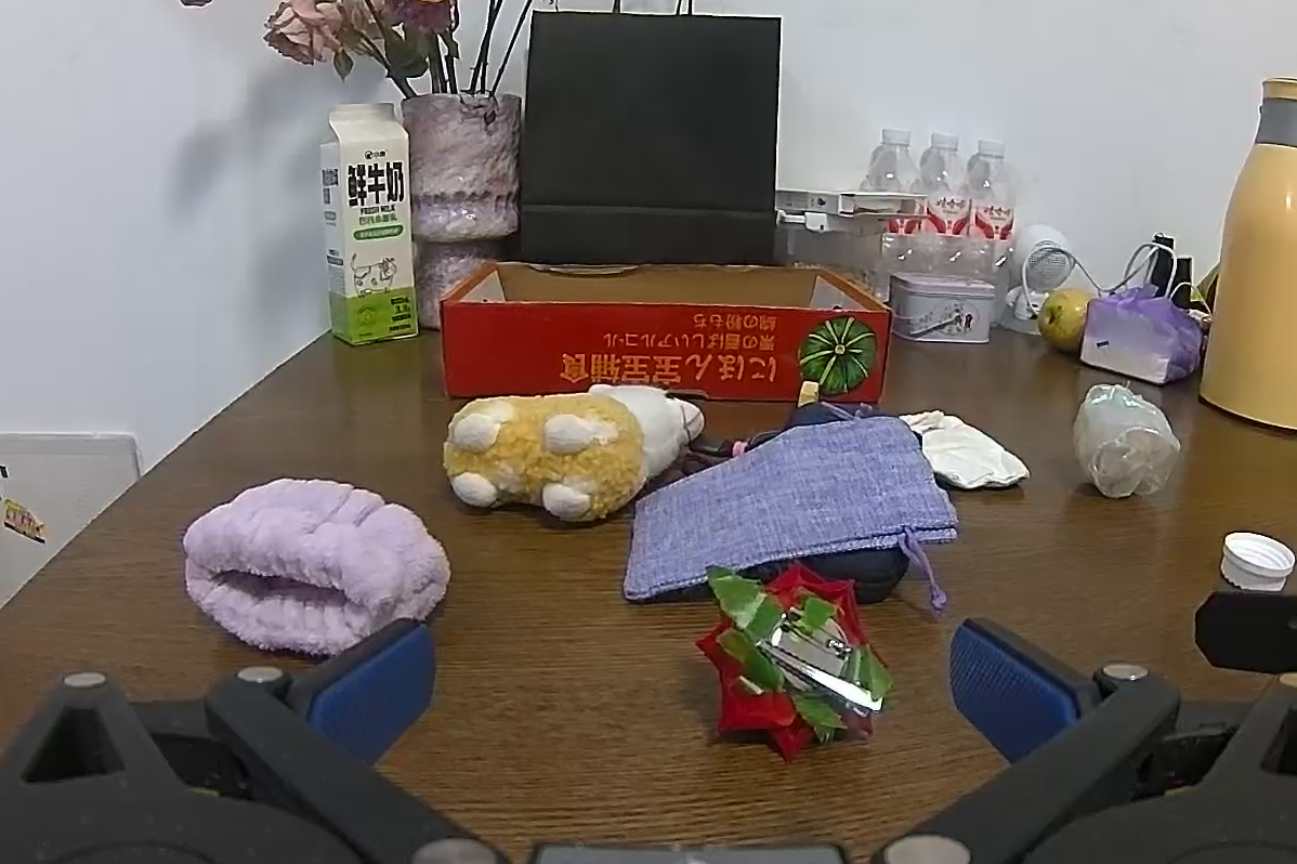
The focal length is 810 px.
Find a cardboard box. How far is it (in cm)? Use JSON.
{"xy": [711, 332], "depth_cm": 56.9}
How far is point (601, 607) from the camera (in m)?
0.32
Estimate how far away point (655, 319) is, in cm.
56.3
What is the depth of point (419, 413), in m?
0.54
